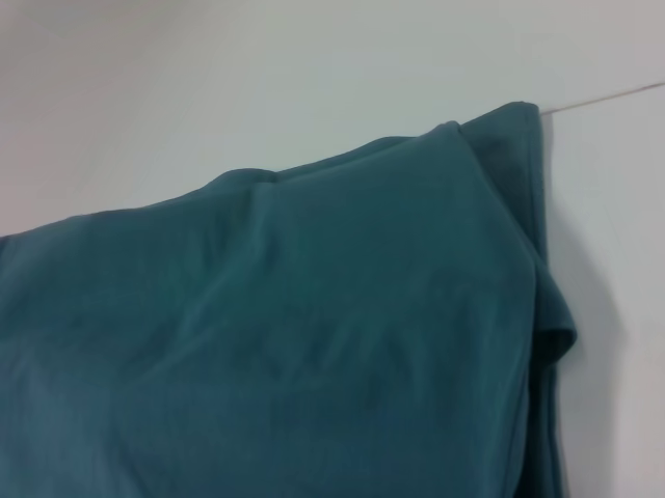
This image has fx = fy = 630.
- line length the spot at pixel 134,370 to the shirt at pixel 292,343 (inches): 3.5
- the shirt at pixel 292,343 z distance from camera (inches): 11.6
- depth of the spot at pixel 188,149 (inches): 18.3
